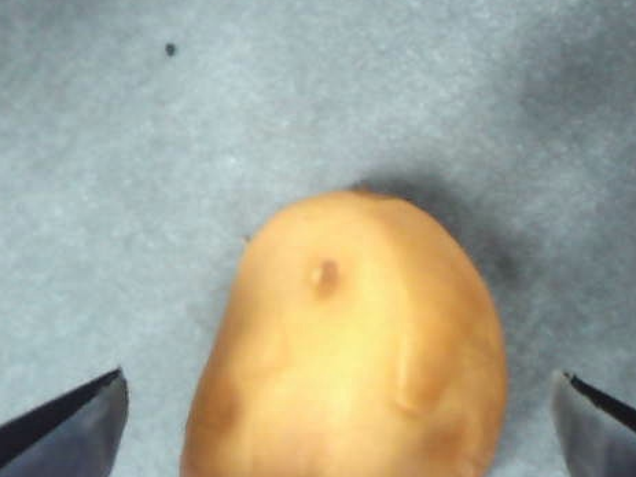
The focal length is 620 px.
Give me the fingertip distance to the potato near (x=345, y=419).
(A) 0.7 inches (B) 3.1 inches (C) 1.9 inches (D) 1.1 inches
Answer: D
